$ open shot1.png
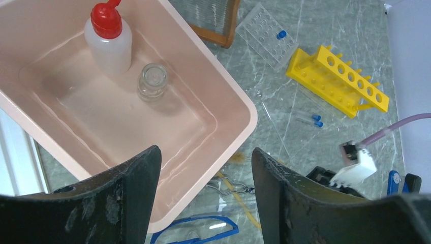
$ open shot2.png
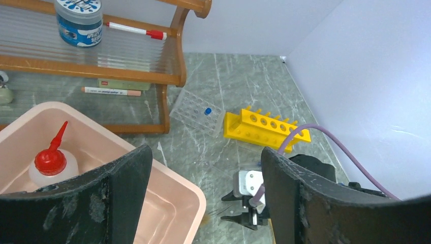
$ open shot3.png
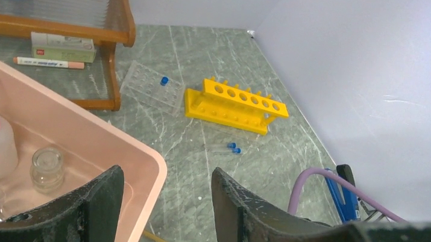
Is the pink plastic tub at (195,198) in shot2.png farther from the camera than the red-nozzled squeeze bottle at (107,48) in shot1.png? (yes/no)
yes

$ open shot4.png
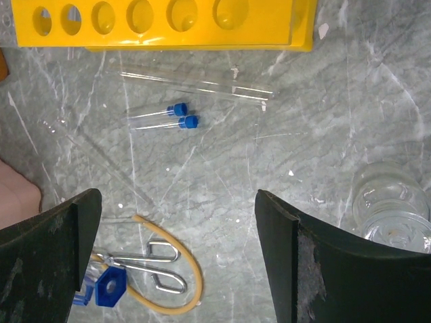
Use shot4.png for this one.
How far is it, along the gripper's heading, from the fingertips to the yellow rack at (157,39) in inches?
approximately 4.1 inches

